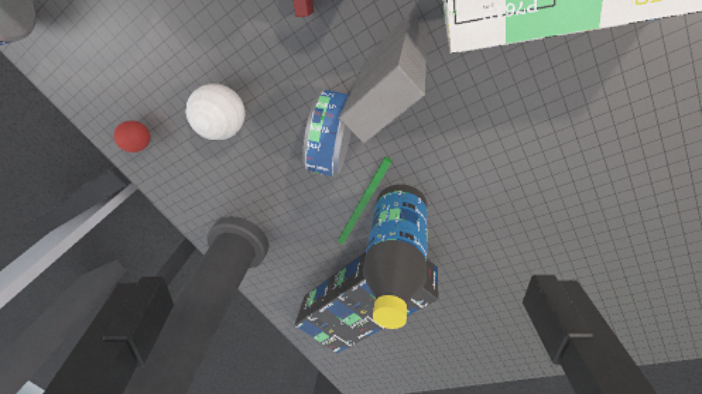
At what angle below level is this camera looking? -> 52°
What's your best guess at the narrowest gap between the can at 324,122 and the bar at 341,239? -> 0.045 meters
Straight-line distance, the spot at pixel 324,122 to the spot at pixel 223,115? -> 0.115 meters
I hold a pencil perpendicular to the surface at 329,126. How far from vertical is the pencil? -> 38°
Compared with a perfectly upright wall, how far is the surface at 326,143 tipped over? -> 74°
